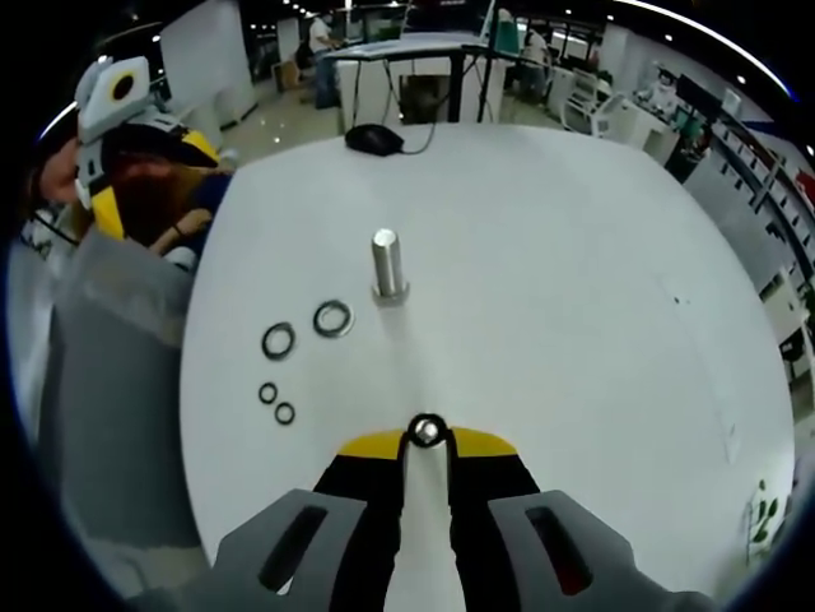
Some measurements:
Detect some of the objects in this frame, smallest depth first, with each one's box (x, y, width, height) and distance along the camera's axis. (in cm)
silver metal bolt: [372, 228, 37, 77]; 21.7 cm
metal ring washer: [313, 300, 41, 38]; 22.4 cm
black computer mouse: [345, 124, 59, 33]; 36.4 cm

